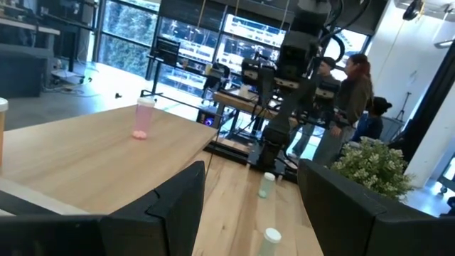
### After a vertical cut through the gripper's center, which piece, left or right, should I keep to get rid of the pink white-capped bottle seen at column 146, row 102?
right

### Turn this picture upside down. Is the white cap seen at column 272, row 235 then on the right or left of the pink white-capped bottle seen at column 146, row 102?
left

